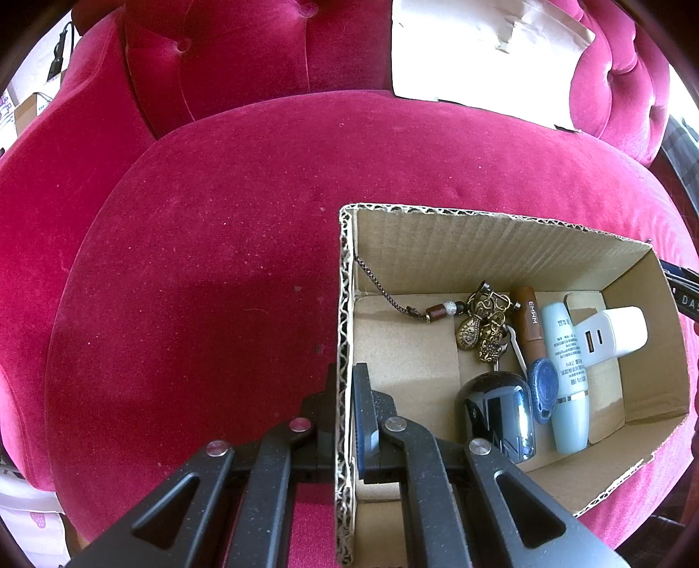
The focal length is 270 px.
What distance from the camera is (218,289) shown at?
0.153m

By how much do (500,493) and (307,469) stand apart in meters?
0.052

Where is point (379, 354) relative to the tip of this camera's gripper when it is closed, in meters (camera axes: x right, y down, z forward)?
(0.017, -0.008, 0.003)

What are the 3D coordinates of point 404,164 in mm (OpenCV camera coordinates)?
(46, -108, 191)

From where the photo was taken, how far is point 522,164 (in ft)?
0.638

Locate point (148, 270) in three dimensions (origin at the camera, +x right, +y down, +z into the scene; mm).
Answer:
(-148, -23, 162)

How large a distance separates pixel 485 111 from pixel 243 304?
0.339 meters

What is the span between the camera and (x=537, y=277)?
0.125m

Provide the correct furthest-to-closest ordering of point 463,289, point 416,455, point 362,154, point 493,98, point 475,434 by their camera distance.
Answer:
point 493,98
point 362,154
point 463,289
point 475,434
point 416,455

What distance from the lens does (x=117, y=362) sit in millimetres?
134

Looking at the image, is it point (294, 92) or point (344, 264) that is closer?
point (344, 264)

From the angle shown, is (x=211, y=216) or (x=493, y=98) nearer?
(x=211, y=216)

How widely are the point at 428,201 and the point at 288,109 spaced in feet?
0.678

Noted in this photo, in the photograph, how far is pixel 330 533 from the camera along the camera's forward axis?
97 millimetres

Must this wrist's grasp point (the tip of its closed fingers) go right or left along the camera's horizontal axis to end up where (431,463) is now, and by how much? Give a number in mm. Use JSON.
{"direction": "right", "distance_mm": 23}

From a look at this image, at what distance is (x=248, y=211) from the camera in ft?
0.584

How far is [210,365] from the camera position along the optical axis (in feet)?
0.438

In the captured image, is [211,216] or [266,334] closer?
[266,334]

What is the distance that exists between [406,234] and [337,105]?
0.784 feet

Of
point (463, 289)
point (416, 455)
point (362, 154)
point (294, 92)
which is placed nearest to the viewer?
point (416, 455)

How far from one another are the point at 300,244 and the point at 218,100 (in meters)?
0.317

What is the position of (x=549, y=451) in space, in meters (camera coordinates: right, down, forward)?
(0.115, 0.084, 0.102)

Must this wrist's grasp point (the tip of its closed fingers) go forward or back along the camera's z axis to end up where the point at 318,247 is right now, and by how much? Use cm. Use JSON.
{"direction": "forward", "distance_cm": 3.2}

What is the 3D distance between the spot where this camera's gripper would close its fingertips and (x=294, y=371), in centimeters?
2.6

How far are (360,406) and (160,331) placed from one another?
13.8 cm

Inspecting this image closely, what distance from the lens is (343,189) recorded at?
0.182 m

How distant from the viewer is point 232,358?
5.32 inches
